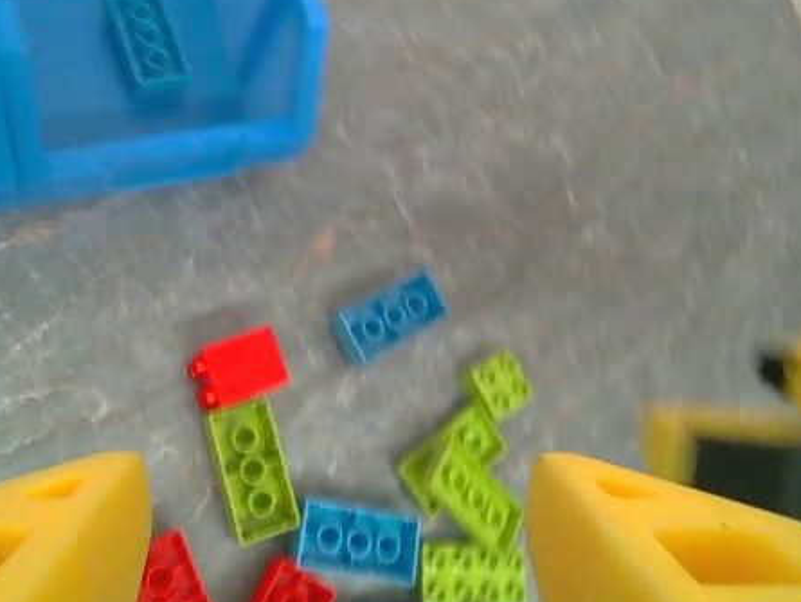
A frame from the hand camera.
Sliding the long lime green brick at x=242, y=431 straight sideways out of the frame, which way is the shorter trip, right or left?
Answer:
left
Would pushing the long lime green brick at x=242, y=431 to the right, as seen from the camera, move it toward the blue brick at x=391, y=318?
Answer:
yes
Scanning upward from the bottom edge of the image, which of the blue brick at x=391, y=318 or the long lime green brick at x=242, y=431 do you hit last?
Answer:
the blue brick
